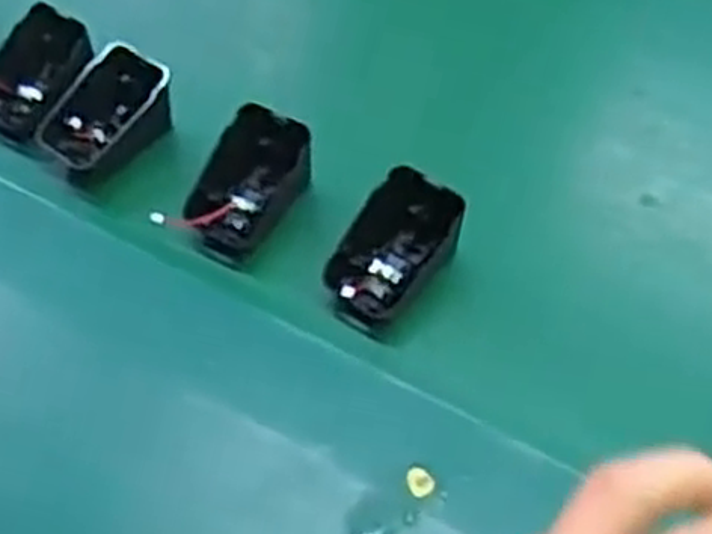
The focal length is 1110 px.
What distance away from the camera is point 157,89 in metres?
0.577

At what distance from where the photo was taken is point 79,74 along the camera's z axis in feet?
1.963

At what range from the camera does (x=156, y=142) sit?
1.982ft

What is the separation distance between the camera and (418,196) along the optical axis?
52.4 centimetres

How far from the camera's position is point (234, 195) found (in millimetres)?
565

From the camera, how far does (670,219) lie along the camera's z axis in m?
0.573

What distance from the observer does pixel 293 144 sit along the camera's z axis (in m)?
0.547
